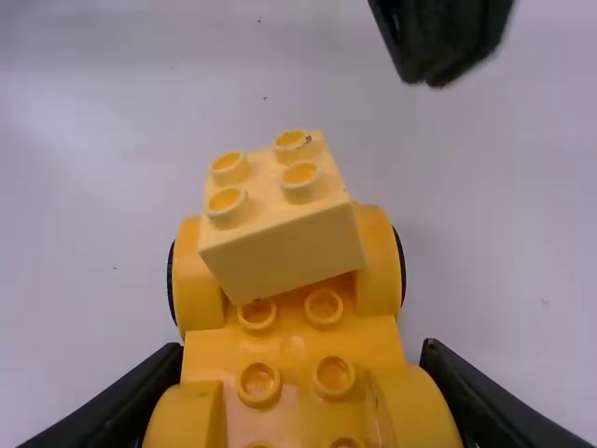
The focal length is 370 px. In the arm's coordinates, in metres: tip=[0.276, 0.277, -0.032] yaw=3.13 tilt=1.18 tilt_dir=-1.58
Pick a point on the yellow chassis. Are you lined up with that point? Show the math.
Yellow chassis: at (292, 350)
Going straight down, the gripper lands at: (302, 362)
Offset right in the image ≈ -0.002 m
Offset up in the image ≈ -0.002 m
Image right, in the arm's axes = (cos(yaw), sin(yaw)) = (cos(3.13), sin(3.13)) = (-1.000, 0.012)
Image up, in the arm's axes = (-sin(yaw), cos(yaw)) = (-0.012, -1.000)
Move = offset right * image right + offset up * image up = -0.002 * (-1.000, 0.012) + (-0.002) * (-0.012, -1.000) = (0.002, 0.002) m
New position = tip + move = (0.276, 0.277) + (0.002, 0.002) = (0.278, 0.279) m
Distance to move = sqrt(0.002^2 + 0.002^2) = 0.003 m
Lined up (within 0.02 m)? 0.003 < 0.02, so yes
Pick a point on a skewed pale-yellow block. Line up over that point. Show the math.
Skewed pale-yellow block: at (284, 243)
Going straight down, the gripper lands at: (302, 362)
Offset right in the image ≈ -0.003 m
Offset up in the image ≈ 0.011 m
Image right, in the arm's axes = (cos(yaw), sin(yaw)) = (cos(3.13), sin(3.13)) = (-1.000, 0.012)
Image up, in the arm's axes = (-sin(yaw), cos(yaw)) = (-0.012, -1.000)
Move = offset right * image right + offset up * image up = -0.003 * (-1.000, 0.012) + 0.011 * (-0.012, -1.000) = (0.003, -0.011) m
New position = tip + move = (0.276, 0.277) + (0.003, -0.011) = (0.279, 0.266) m
Distance to move = sqrt(0.003^2 + (-0.011)^2) = 0.011 m
Lined up to begin with (within 0.02 m)? 0.011 < 0.02, so yes
